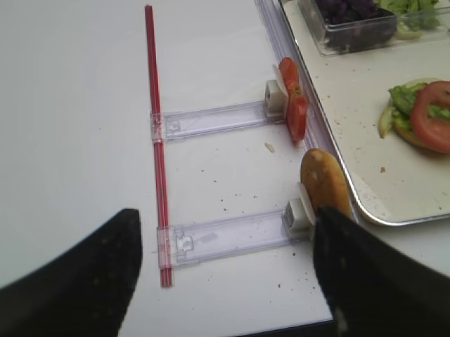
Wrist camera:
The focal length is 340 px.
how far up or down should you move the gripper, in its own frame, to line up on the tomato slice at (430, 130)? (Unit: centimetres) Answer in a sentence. The gripper should go 3.7cm down.
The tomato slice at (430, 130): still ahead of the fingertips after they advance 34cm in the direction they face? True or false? False
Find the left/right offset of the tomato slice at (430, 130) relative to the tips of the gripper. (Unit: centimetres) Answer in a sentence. It's 20.7cm to the right.
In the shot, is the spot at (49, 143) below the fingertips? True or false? False.
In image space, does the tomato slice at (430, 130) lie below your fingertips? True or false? False.
